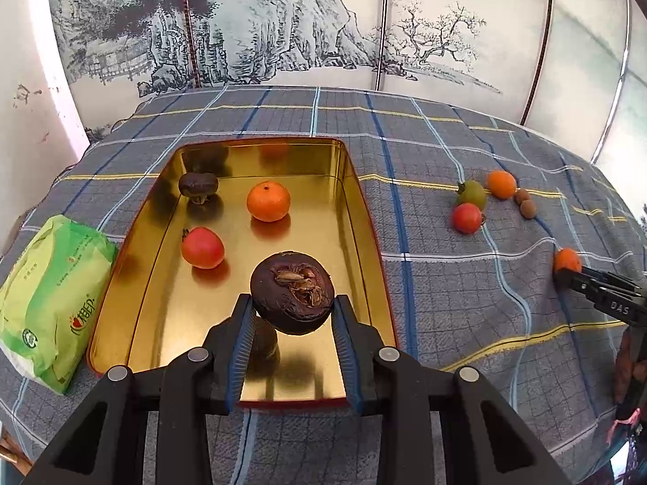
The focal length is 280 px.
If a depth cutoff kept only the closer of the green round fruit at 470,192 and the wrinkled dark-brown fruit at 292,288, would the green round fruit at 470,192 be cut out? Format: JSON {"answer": "yes"}
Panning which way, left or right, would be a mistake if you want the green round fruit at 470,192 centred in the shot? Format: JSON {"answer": "left"}
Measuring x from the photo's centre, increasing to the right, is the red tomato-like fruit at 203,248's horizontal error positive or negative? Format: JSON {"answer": "negative"}
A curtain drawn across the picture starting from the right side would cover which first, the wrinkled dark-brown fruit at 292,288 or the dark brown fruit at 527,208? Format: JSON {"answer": "the dark brown fruit"}
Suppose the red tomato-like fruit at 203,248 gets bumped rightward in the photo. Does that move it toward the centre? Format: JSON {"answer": "yes"}
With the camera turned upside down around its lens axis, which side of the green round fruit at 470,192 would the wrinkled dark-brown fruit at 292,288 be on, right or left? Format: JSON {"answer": "right"}
